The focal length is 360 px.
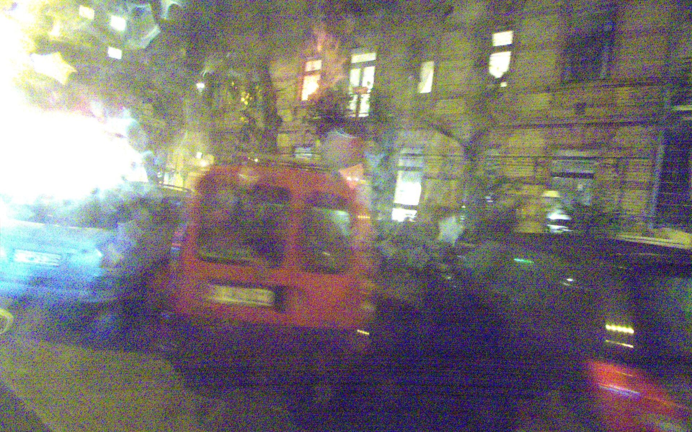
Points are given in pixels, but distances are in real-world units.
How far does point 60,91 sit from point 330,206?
40.4 metres

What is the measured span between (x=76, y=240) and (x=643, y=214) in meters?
11.3

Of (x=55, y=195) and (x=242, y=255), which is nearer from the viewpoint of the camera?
(x=242, y=255)

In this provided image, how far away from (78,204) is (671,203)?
453 inches

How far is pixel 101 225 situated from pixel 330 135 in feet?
8.84

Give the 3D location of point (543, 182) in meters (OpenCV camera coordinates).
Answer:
(5.48, -1.16, 9.95)

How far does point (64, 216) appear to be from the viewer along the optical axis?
3.62 meters

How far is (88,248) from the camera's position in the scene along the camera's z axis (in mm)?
3544

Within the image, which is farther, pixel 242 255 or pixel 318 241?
pixel 242 255

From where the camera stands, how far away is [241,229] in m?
2.71

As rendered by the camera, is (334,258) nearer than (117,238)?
Yes

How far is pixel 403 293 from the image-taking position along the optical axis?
7.08 m

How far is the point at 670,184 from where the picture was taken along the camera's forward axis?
27.7 ft

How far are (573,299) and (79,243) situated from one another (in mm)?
4201

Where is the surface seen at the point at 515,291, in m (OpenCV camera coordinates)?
(1.16, 0.44, 2.45)

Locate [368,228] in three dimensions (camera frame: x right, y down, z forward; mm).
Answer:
(151, 15, 2579)

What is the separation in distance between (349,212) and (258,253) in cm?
86

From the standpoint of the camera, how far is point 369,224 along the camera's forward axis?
261cm

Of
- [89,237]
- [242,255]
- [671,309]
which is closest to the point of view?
[671,309]

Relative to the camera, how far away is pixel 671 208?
27.5ft

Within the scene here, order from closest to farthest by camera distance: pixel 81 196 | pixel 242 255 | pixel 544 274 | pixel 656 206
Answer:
pixel 544 274, pixel 242 255, pixel 81 196, pixel 656 206

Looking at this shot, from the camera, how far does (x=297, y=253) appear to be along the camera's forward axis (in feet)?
8.18

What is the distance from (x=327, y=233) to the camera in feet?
8.54
